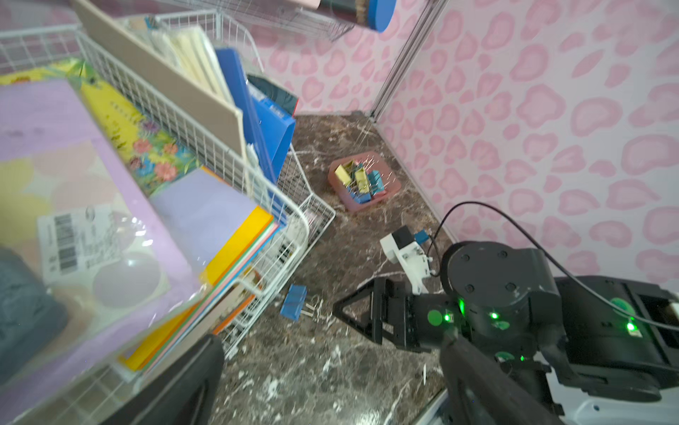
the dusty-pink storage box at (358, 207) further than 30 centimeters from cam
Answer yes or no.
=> yes
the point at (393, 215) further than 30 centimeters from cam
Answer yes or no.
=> yes
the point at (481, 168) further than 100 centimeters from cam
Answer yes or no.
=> no
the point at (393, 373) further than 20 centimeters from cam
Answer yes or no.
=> yes
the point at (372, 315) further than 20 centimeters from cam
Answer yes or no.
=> yes
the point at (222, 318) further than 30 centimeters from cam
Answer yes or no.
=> no
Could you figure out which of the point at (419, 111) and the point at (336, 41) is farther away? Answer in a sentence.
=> The point at (419, 111) is the more distant one.
